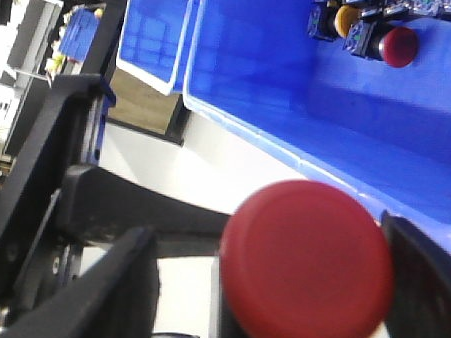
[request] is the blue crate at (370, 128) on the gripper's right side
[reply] Yep.
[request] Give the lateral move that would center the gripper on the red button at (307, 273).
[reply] 0.007 metres right.
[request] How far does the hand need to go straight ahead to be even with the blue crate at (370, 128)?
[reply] 0.378 metres.
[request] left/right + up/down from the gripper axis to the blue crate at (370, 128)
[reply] 0.111 metres right, then 0.111 metres down.
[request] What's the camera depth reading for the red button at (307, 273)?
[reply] 0.101 metres.
